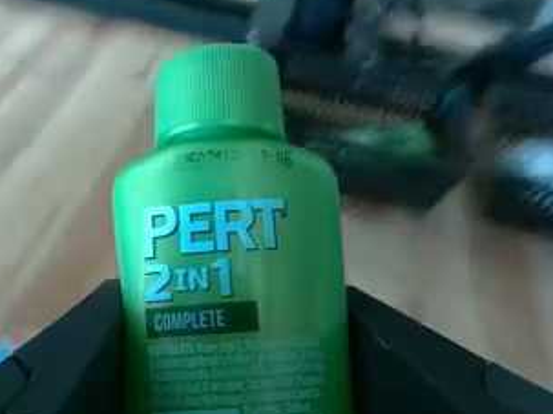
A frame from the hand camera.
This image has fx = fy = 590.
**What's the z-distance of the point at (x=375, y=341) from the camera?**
~8.8 cm

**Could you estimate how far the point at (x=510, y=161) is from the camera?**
~42.7 cm

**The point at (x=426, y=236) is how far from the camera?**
~42.2 cm

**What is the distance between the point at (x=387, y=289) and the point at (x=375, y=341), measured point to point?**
~29.5 cm

